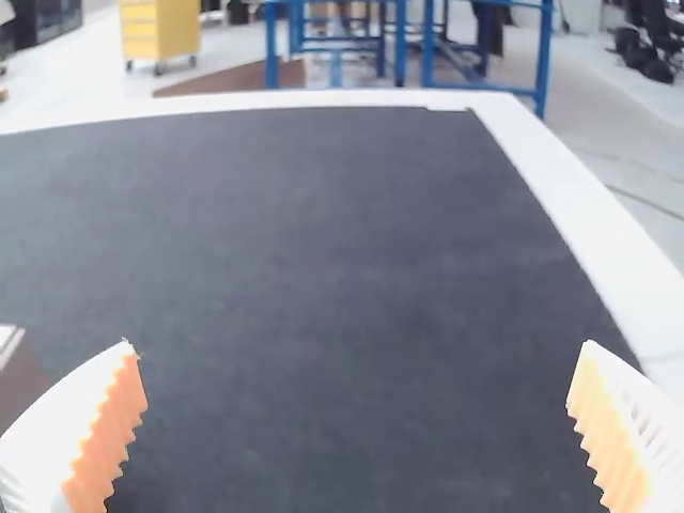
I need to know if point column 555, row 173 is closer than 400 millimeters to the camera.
no
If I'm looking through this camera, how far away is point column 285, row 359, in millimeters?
403 millimeters
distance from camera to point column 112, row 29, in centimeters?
659.5 centimeters
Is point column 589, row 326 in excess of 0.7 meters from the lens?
no
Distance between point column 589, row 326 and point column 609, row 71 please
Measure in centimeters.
596.7 centimeters
